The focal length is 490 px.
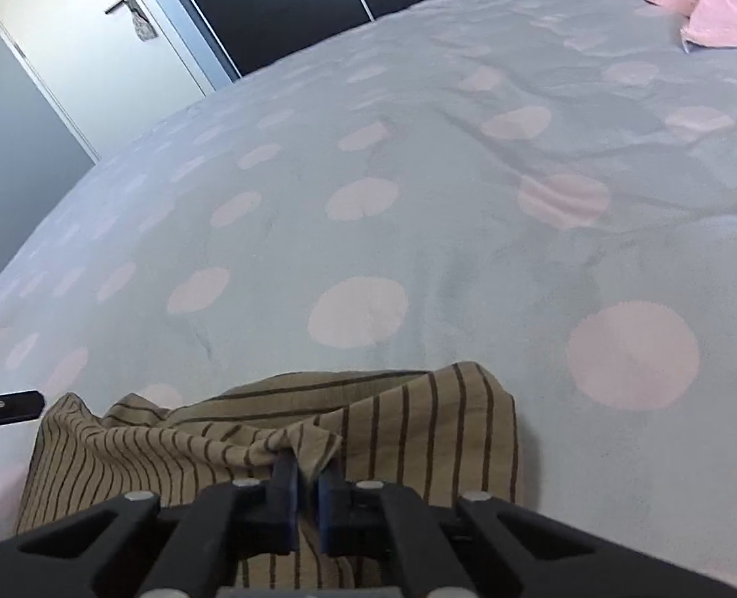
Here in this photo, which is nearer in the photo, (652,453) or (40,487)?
(652,453)

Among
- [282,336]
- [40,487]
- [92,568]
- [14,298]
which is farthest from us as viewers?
[14,298]

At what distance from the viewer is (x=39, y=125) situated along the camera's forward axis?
6.468 ft

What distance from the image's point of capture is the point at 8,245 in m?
1.711

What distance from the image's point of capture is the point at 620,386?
21.3cm

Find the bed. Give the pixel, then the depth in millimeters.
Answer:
(547,244), 304 millimeters

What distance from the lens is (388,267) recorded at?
1.146 ft

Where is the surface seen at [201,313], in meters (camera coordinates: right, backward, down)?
(-0.143, -0.408, 0.011)

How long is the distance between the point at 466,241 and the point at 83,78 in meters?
2.469

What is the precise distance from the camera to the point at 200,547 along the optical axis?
0.065 m

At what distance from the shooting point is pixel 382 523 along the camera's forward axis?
3.39 inches

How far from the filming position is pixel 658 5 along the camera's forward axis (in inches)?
22.96

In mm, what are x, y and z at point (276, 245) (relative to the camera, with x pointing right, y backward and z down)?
(-82, -440, -49)

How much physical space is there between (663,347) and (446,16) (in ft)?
2.944

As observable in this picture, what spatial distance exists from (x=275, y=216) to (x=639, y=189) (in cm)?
33.8

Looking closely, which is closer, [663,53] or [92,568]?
[92,568]

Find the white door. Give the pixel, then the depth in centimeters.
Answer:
(56, 14), 173.4 centimeters

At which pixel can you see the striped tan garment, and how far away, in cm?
[384,426], 18.2 cm

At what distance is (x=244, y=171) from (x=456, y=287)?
424mm

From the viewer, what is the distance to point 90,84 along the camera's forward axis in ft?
6.638
